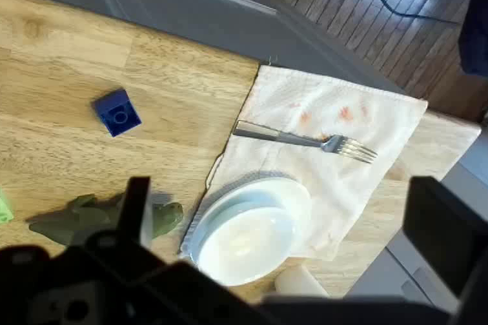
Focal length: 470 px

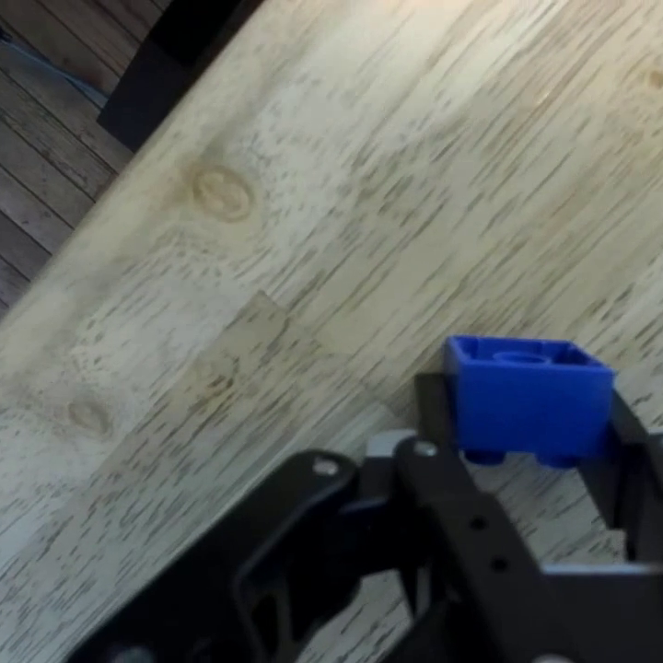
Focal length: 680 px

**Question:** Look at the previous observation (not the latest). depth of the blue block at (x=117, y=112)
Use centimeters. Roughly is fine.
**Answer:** The distance from the camera to the blue block at (x=117, y=112) is 45 centimeters.

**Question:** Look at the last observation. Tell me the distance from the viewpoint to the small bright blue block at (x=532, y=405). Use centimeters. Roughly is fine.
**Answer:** Along the camera's viewing axis, the small bright blue block at (x=532, y=405) is 14 centimeters out.

